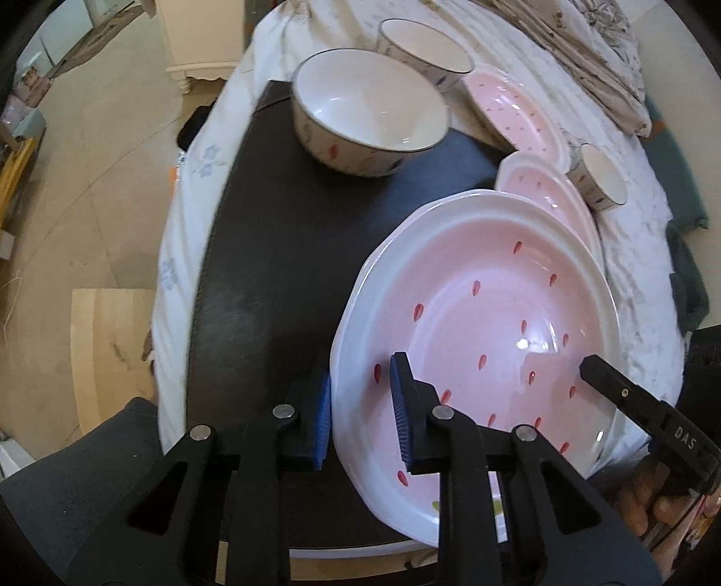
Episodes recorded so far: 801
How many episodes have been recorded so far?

801 episodes

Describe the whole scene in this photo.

A black gripper is at a large pink dish with a pale rim, above a dark mat on a white cloth. Other pink dishes and some white bowls or cups with patterned outsides sit nearby. A tan floor with a piece of light wood on it can be seen to the left.

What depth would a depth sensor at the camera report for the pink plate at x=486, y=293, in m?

Around 0.148 metres.

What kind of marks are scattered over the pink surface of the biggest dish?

It has small red teardrop-shaped marks scattered over it.

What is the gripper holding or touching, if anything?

A large pink plate

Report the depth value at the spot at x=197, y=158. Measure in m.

Around 0.178 metres.

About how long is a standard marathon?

A standard marathon is about 42.2 kilometres long.

